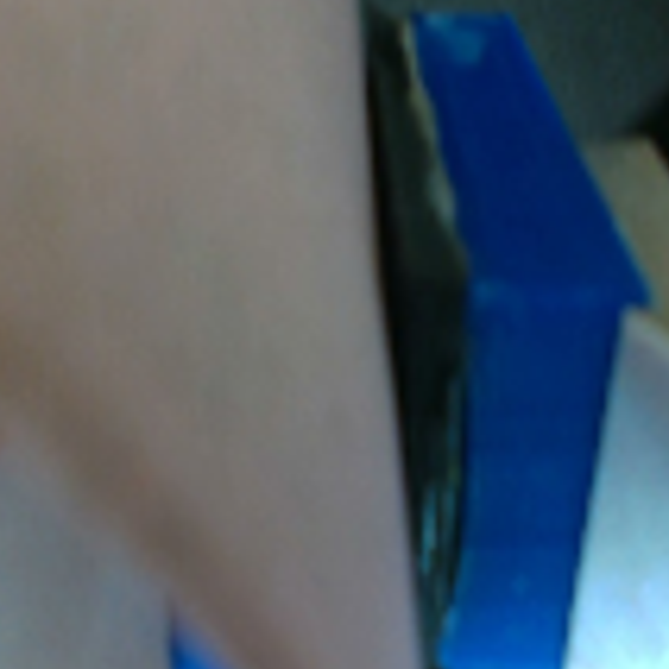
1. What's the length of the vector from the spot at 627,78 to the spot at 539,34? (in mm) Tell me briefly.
I get 40 millimetres.
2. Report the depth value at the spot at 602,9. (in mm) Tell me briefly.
Roughly 297 millimetres from the viewpoint.
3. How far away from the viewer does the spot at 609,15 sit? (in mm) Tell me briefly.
Roughly 298 millimetres.
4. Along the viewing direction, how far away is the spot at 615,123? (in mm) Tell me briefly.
Roughly 313 millimetres from the viewpoint.
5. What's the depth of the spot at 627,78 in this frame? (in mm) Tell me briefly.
Estimated at 308 millimetres.
